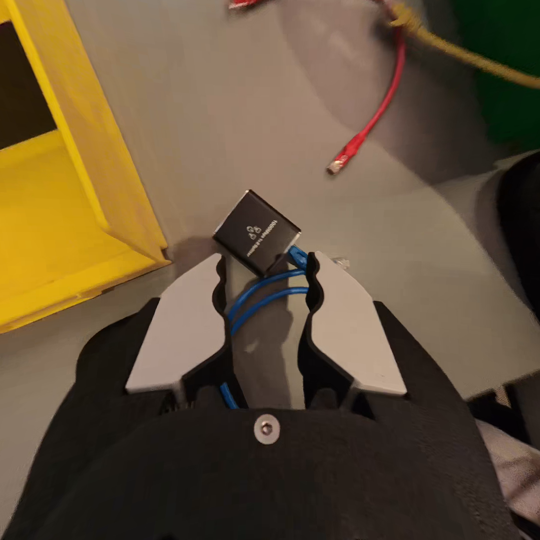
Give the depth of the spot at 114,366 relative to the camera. 6.5 centimeters
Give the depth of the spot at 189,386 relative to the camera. 6.4 centimeters
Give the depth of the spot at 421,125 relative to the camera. 21.2 centimeters
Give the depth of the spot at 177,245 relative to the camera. 20.9 centimeters
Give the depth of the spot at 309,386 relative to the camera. 20.9 centimeters
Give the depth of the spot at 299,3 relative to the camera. 20.7 centimeters
